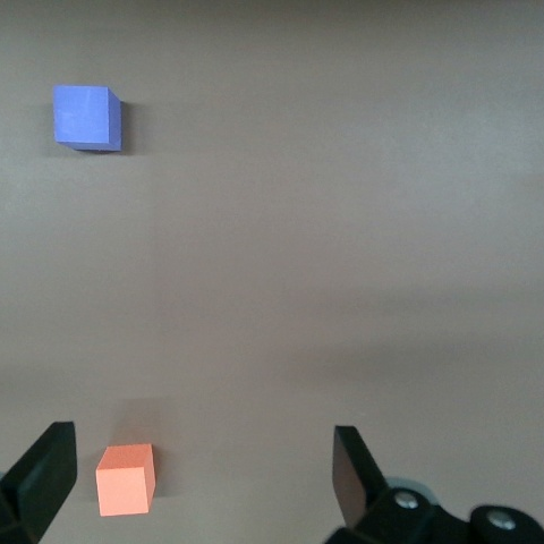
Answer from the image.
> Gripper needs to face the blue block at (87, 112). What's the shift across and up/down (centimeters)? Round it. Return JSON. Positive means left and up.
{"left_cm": 15, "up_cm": 20}
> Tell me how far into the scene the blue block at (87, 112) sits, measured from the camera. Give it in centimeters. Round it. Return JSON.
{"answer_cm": 48}
